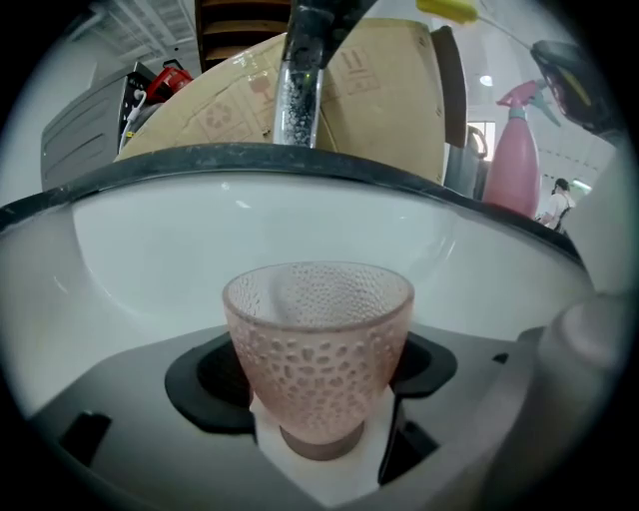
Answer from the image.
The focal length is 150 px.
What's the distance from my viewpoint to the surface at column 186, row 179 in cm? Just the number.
6.9
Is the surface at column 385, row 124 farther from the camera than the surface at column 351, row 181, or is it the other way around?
surface at column 385, row 124
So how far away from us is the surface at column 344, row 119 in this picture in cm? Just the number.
15.7
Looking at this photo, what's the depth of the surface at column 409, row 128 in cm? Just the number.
17.5
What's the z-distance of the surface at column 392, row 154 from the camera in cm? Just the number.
19.8
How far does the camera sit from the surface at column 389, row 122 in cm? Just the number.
16.6
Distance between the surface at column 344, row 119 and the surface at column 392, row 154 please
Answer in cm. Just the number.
9.5
